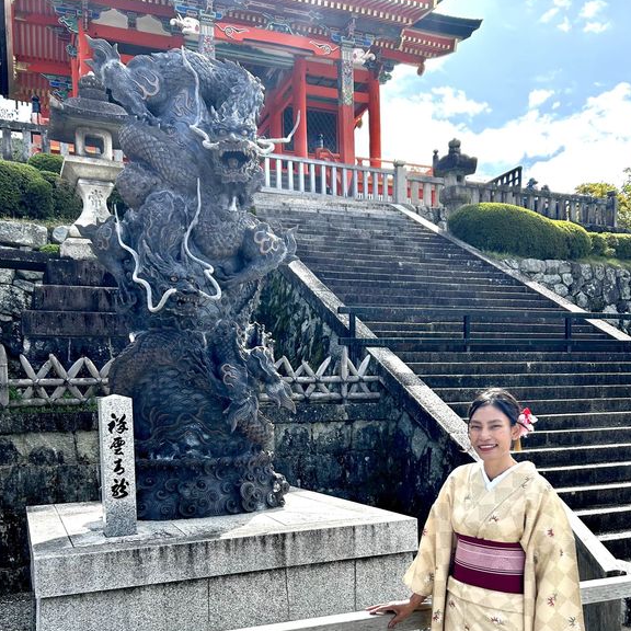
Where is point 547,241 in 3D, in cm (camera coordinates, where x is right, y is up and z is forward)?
(529, 169, 1438)

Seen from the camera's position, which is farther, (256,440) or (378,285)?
(378,285)

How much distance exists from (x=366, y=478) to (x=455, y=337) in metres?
2.74

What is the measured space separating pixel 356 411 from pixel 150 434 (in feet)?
10.1

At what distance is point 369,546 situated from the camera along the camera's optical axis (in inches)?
159

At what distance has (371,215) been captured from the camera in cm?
1481

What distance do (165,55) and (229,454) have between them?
3.23 meters

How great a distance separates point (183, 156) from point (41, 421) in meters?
2.92

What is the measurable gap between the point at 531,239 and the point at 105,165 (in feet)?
30.7

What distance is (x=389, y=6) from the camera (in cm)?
1708

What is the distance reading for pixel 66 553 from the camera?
3.47m

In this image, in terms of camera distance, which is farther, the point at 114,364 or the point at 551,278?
the point at 551,278

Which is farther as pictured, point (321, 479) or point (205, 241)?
point (321, 479)

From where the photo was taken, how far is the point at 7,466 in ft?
19.3

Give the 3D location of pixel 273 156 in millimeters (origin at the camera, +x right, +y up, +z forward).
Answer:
(-963, 3647, 14570)

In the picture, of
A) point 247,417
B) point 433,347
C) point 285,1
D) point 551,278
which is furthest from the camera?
point 285,1

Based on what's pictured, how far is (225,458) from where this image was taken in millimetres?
4610

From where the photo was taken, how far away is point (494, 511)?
2306mm

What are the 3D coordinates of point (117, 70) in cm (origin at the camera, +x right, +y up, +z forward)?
(-153, 189, 495)

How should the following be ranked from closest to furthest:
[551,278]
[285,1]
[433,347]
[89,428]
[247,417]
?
1. [247,417]
2. [89,428]
3. [433,347]
4. [551,278]
5. [285,1]

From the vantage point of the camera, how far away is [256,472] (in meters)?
4.75

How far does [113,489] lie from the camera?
396 centimetres

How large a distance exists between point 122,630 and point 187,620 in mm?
359
